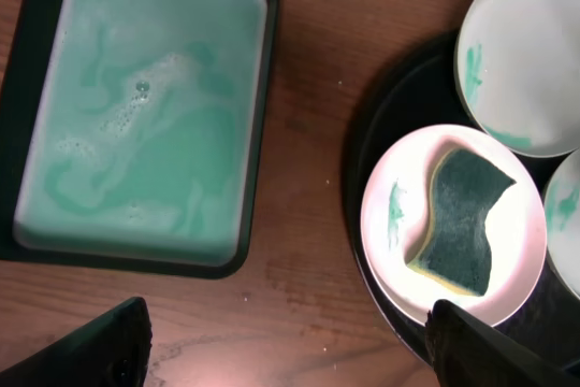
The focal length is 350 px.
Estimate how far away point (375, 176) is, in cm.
30.6
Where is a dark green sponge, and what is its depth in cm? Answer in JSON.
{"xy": [469, 183], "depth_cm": 30.0}
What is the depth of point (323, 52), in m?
0.333
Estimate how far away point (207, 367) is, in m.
0.282
